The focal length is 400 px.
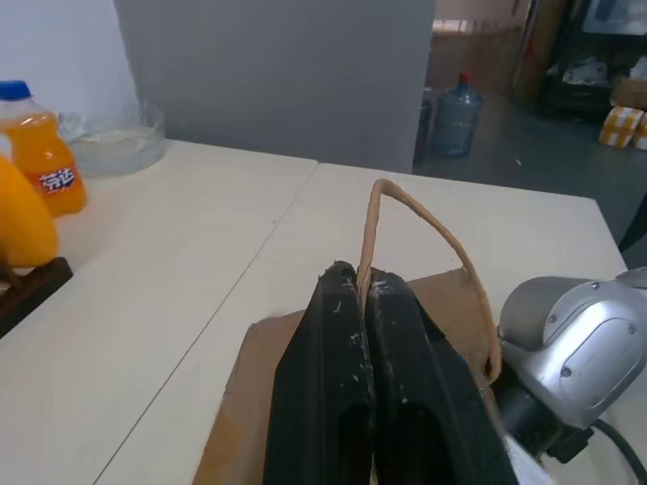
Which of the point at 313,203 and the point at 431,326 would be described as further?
the point at 313,203

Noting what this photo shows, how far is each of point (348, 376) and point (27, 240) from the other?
1.298 ft

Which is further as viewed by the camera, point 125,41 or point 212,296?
point 125,41

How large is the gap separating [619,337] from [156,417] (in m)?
0.295

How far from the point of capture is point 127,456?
0.272m

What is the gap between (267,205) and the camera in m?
0.539

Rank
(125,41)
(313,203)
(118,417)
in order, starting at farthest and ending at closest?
(125,41)
(313,203)
(118,417)

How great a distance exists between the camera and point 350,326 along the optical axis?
69mm

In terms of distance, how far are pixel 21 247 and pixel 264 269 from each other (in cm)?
22.1

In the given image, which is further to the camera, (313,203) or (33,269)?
(313,203)

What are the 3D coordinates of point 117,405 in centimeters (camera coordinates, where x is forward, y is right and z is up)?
(30.2, -15.4, -12.1)

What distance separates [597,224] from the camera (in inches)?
19.53

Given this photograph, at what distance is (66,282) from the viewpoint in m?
0.417

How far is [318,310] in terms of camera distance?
0.074 meters

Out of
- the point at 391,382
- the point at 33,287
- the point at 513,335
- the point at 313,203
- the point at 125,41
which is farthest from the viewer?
the point at 125,41

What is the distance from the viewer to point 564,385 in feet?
0.635

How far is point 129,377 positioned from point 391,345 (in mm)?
321

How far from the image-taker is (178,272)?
42.9 cm

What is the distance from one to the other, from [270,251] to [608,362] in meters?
0.333

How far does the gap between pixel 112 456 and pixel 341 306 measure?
280mm

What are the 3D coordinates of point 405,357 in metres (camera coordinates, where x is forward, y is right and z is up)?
(0.062, 0.013, -0.017)

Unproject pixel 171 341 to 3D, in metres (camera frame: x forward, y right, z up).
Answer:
(0.353, -0.133, -0.084)

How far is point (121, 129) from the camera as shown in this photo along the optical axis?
700 mm
